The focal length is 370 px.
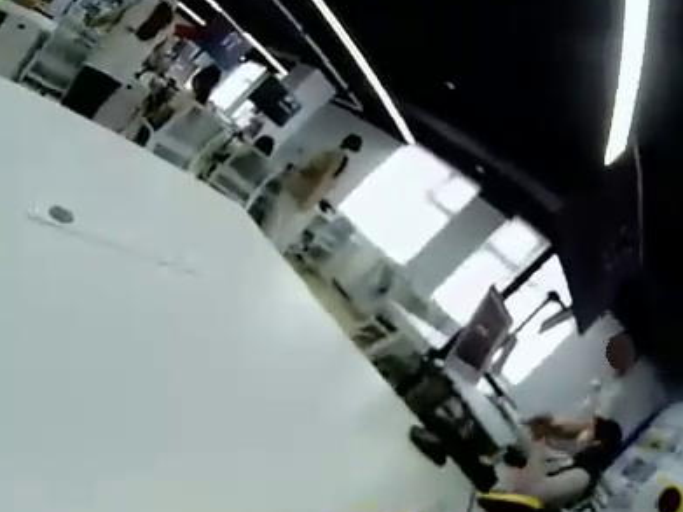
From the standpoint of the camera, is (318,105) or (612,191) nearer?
(612,191)

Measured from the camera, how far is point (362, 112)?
6.36 meters

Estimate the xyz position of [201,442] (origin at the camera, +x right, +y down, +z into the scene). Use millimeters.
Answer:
(-125, 149, 271)

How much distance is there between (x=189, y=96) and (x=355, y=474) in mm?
2652

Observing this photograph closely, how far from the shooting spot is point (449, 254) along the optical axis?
16.090 ft

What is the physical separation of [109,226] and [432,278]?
4.67 meters

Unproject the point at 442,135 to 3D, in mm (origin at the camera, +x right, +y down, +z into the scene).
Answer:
(1330, -1747, 4895)

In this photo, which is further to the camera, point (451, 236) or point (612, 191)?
point (451, 236)

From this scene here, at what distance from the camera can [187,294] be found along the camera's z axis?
47.9 centimetres

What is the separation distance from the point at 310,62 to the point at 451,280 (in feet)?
14.83

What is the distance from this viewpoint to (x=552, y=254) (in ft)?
2.94

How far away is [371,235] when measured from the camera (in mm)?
5418

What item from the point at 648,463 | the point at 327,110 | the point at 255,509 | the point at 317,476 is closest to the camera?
the point at 255,509

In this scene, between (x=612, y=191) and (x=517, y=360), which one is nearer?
(x=612, y=191)

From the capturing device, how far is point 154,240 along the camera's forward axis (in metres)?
0.53

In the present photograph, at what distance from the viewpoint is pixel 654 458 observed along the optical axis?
1.94 m

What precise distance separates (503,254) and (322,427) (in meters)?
4.72

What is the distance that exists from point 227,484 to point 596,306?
3.836 ft

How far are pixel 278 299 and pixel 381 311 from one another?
5.724 ft

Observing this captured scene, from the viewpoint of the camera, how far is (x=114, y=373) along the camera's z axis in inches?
10.37

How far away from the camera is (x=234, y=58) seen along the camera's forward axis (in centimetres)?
297.8

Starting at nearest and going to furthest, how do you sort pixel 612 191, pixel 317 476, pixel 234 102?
pixel 317 476, pixel 612 191, pixel 234 102

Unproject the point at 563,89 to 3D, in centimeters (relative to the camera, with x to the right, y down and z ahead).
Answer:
(172.1, -152.8, 249.2)
